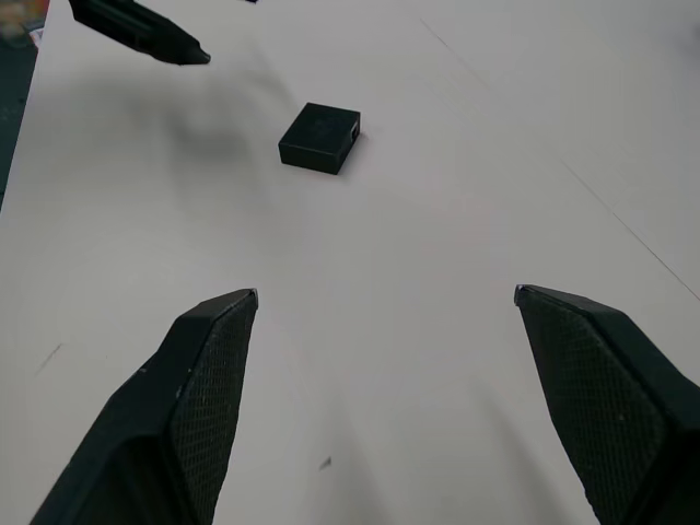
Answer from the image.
**Question:** Check if the box located at 319,138 is closer to camera than the point at 202,419. True or false?
**Answer:** false

**Question:** How far back from the lens is the point at 518,165 in cm? Answer in a sentence.
**Answer:** I'd estimate 29.1 cm.

**Question:** Taking depth into account, what's the distance between the box located at 319,138 and the point at 202,419 in cm? Tell me briefly.
**Answer:** roughly 25.4 cm

**Question:** The point at 138,117: how much farther than the point at 642,407 in cm? Tell me briefly.
**Answer:** 27.4 cm behind.

**Question:** what is distance of the point at 677,280 to the camera
Measure in cm. Answer in a sentence.
**Answer:** The depth is 23.5 cm.

**Question:** Estimate how far from the lens the point at 591,365 is. Measure in cm. Answer in a sentence.
**Answer:** It's about 7.3 cm away.

